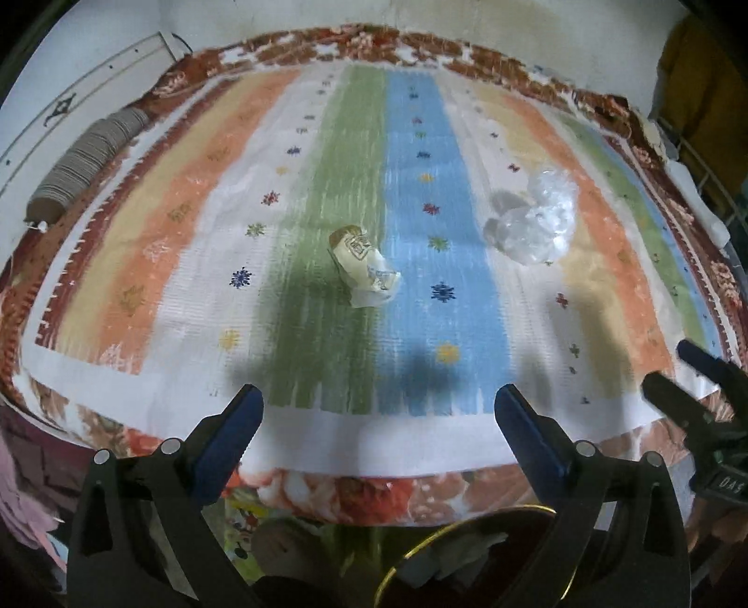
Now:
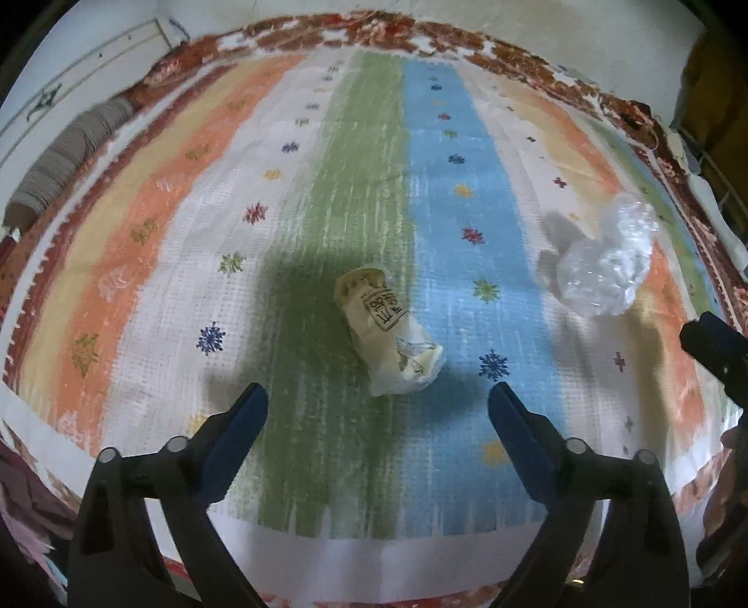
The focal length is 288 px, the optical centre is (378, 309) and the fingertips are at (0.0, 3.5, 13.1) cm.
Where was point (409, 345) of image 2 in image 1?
[377, 272]
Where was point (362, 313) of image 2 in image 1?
[345, 250]
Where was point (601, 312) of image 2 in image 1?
[537, 258]
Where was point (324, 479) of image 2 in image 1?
[318, 363]
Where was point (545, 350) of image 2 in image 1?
[487, 284]
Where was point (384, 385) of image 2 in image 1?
[360, 299]
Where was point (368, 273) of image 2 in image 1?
[350, 228]
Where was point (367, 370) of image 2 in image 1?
[349, 291]
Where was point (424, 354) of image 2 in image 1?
[388, 278]
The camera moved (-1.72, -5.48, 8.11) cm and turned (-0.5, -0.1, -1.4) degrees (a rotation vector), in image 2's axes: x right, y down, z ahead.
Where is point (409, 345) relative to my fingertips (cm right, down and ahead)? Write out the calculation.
In image 1: (377, 272)
Lens distortion: small
Without the rotation = (377, 272) rotated by (0.5, 0.1, 1.4) degrees = (378, 269)
Shift in y = 269 - 345 = -76 px
Pixels from centre = 269 - 309 = -40 px
Depth = (focal length · move down - pixels from centre · move ahead) / shift = (288 · (-5.48) - (-40) · 8.11) / (-76) = (-1578.24 - (-324.4)) / (-76) = -1253.84 / (-76) = 16.5 cm
Right of the camera = (x - centre x) · depth / focal length = (409 - 378) · 16.5 / 288 = 1.8 cm
Down from the camera = (y - centre y) · depth / focal length = (345 - 309) · 16.5 / 288 = 2.1 cm
From the fingertips = (right, down, depth) - fingertips = (1.8, 2.1, 16.5) - (0.0, 3.5, 13.1) = (1.8, -1.4, 3.4) cm
Between the fingers? no
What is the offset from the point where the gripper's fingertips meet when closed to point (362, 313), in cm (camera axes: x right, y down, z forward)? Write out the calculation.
In image 1: (345, 250)
Lens distortion: small
Without the rotation = (345, 250) rotated by (0.5, 0.1, 1.4) degrees = (347, 247)
Shift in y = 247 - 313 = -66 px
Pixels from centre = 247 - 309 = -62 px
Depth = (focal length · move down - pixels from centre · move ahead) / shift = (288 · (-5.48) - (-62) · 8.11) / (-66) = (-1578.24 - (-502.82)) / (-66) = -1075.42 / (-66) = 16.3 cm
Right of the camera = (x - centre x) · depth / focal length = (362 - 378) · 16.3 / 288 = -0.9 cm
Down from the camera = (y - centre y) · depth / focal length = (313 - 309) · 16.3 / 288 = 0.2 cm
From the fingertips = (right, down, depth) - fingertips = (-0.9, 0.2, 16.3) - (0.0, 3.5, 13.1) = (-0.9, -3.3, 3.2) cm
Between the fingers? no
